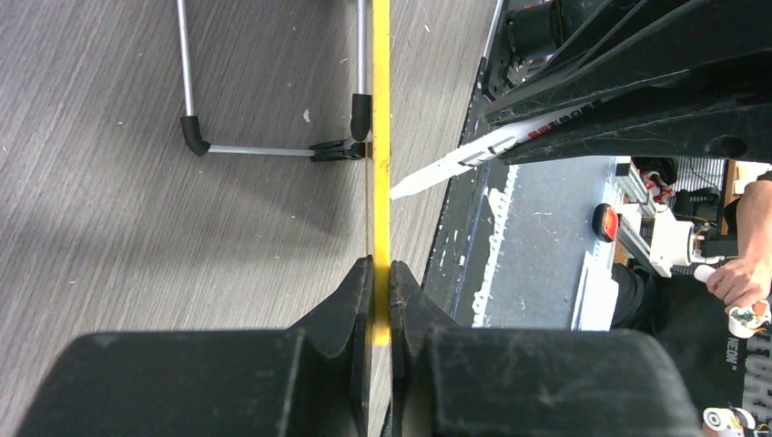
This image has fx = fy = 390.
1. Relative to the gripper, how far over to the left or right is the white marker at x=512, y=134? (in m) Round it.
right 0.05m
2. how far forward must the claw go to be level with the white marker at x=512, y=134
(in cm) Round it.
4cm
